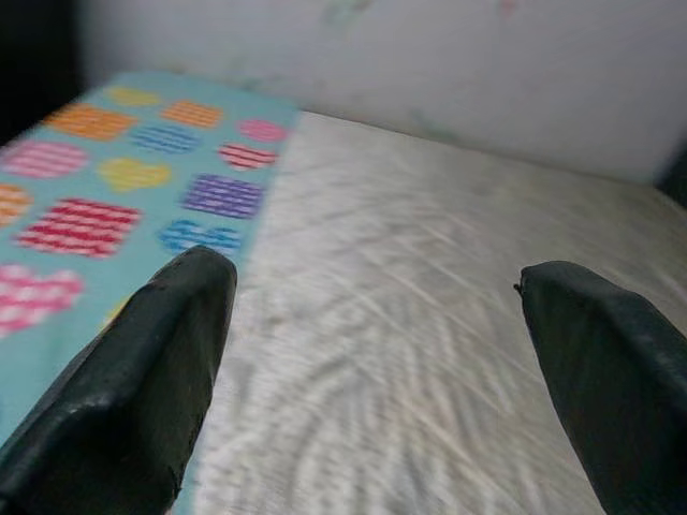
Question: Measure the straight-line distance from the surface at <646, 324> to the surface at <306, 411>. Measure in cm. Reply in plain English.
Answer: Somewhere around 48.4 cm.

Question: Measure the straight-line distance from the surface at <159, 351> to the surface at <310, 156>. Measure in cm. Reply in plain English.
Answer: Somewhere around 102.3 cm.

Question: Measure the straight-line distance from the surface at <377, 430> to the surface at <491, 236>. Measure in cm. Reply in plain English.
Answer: Somewhere around 56.7 cm.

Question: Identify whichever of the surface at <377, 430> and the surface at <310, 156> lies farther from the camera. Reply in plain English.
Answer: I'd go with the surface at <310, 156>.

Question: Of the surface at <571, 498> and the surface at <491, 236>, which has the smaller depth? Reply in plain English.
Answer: The surface at <571, 498>, I think.

